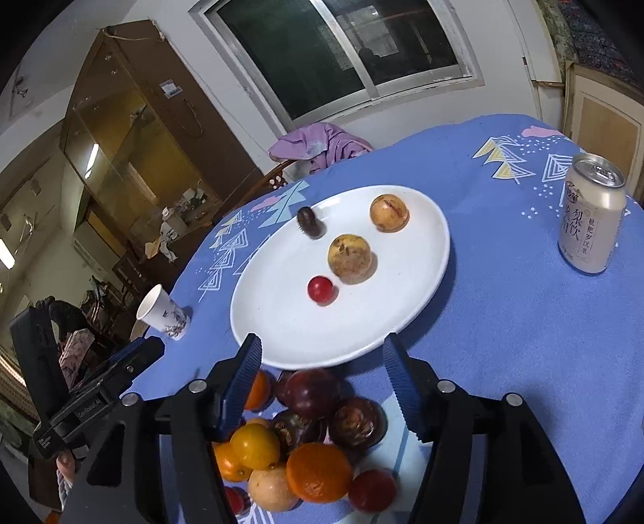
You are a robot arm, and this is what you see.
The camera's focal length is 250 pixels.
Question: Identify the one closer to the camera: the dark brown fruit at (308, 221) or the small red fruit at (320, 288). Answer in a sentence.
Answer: That's the small red fruit.

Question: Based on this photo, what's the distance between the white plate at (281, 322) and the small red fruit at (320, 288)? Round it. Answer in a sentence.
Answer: It's about 0.06m.

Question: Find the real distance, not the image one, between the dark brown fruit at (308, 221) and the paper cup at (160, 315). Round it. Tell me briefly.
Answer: 0.28m or so.

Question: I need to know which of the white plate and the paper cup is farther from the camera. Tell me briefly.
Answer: The paper cup.

